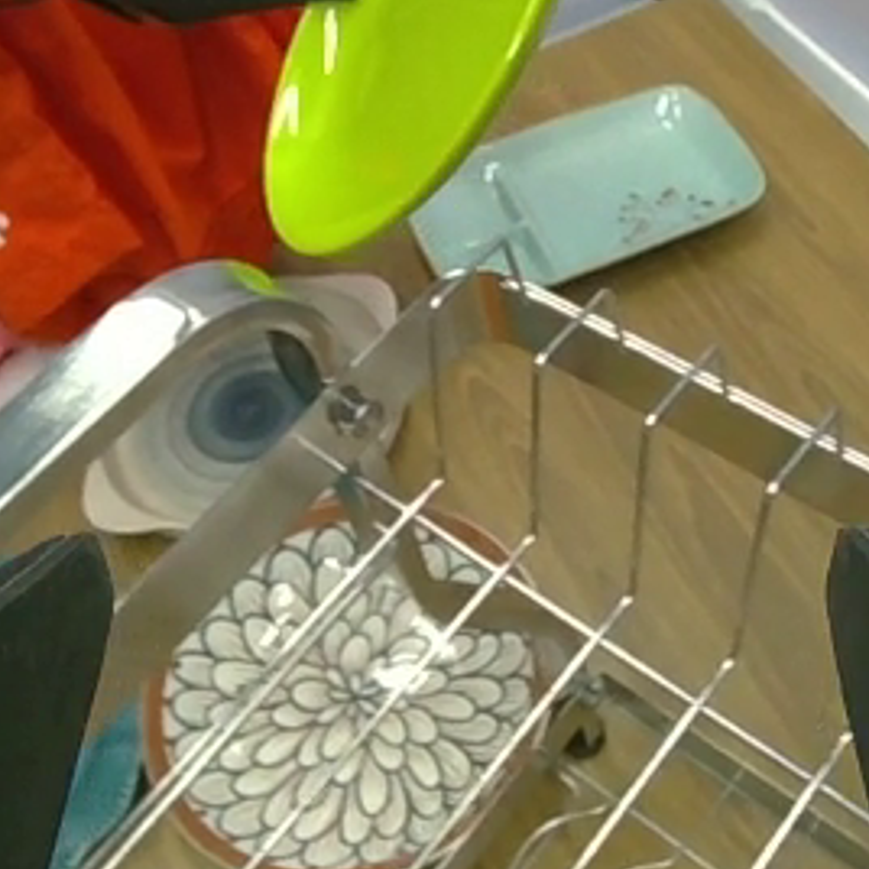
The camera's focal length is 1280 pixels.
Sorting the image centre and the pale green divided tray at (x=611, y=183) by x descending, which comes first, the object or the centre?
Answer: the object
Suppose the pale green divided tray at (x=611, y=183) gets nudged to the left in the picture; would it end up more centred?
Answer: yes
